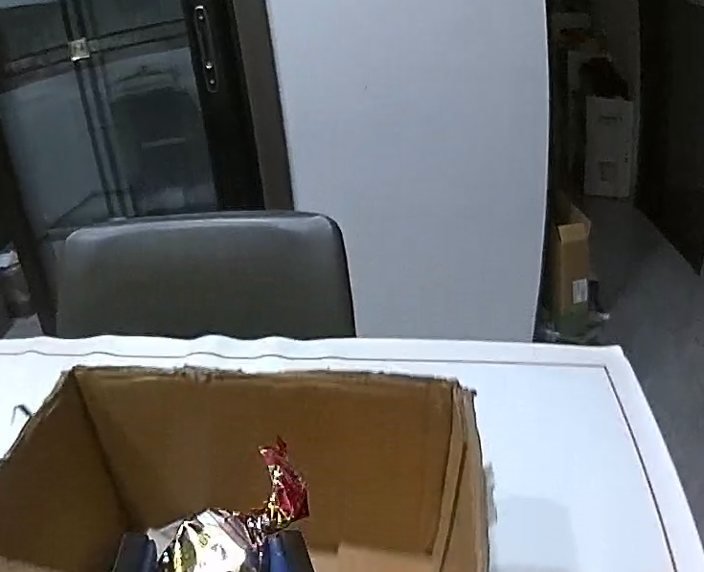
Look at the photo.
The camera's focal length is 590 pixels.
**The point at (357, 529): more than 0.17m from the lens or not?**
yes

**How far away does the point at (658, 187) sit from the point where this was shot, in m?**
2.93m

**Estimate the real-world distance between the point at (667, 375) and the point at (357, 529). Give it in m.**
1.78m

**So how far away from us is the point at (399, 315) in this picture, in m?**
1.51m

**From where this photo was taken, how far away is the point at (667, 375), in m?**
1.78m

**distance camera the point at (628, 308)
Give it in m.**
2.18m

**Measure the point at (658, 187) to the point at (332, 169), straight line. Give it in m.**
2.38m

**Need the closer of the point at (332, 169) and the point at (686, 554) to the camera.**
the point at (686, 554)

